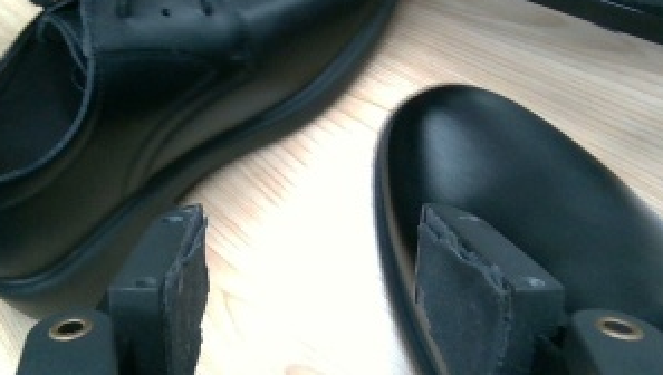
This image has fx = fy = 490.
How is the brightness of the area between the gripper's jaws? It is very bright and looks washed out.
depth from camera for the spot at pixel (329, 266)
(Unit: millimeters) Tell me briefly. About 220 mm.
Estimate the distance from the camera to the spot at pixel (530, 88). (Unit: millimeters) Tell me briefly. I'd estimate 255 mm.
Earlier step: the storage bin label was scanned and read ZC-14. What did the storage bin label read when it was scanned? ZC-14
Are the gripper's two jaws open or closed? Open
Which object has the greater depth, the spot at pixel (449, 188) or the point at (539, 206)? Tell me briefly. It would be the spot at pixel (449, 188).
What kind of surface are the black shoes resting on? A light wooden surface
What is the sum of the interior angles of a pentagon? 540 degrees
Given the spot at pixel (389, 23) and the spot at pixel (385, 181), return the one farther from the camera. Tell me briefly. The spot at pixel (389, 23) is deeper.
